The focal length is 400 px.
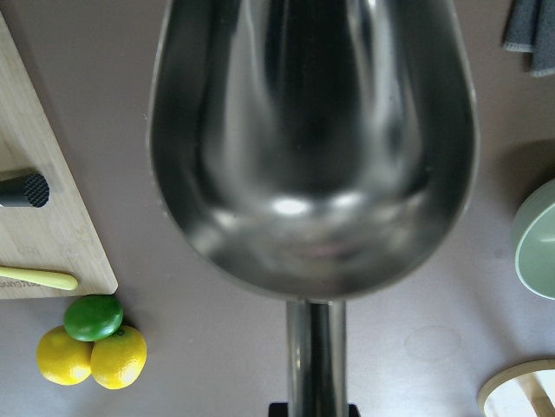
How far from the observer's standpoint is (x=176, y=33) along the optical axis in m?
0.12

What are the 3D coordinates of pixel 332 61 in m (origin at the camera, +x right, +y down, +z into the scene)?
(0.018, -0.049, 0.135)

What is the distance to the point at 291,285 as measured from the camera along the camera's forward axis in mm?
116

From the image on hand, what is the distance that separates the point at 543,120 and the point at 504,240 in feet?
0.42

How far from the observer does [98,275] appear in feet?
1.47

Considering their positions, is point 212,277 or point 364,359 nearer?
point 212,277

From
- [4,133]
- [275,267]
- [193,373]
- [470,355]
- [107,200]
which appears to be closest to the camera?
[275,267]

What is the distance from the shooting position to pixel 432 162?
129mm

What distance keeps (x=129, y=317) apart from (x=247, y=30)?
0.46m

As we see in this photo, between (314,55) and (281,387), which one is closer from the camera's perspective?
(314,55)

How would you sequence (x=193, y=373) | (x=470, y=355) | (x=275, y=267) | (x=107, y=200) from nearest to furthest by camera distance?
1. (x=275, y=267)
2. (x=107, y=200)
3. (x=470, y=355)
4. (x=193, y=373)

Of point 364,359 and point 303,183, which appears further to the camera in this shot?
point 364,359

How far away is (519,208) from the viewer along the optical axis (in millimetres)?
393

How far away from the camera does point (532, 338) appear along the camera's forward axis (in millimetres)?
489

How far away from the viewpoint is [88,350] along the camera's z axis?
0.49 meters

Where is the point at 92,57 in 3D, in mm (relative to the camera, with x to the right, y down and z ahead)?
(-157, -126, 338)

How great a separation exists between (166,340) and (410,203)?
1.565ft

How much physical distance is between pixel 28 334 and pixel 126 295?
0.566 feet

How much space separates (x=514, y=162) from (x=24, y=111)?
0.44 meters

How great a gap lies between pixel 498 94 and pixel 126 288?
1.437 feet

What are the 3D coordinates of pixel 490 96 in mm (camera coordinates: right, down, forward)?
(179, -93, 338)

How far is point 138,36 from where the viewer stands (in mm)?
327

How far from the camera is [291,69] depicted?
132 millimetres
